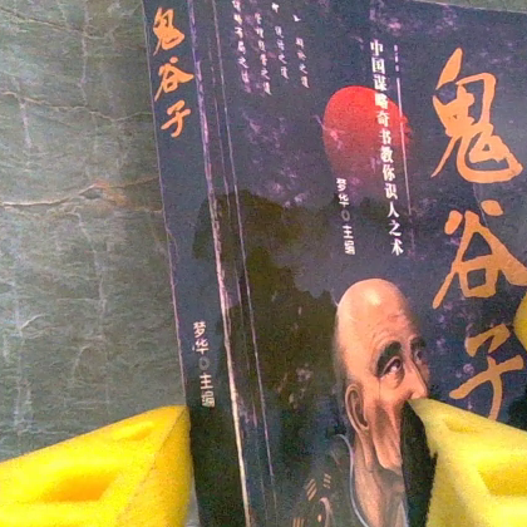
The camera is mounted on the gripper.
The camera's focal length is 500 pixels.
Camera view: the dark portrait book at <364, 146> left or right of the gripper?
Going by the photo, right.
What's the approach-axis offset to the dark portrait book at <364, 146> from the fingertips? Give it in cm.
6.8 centimeters.
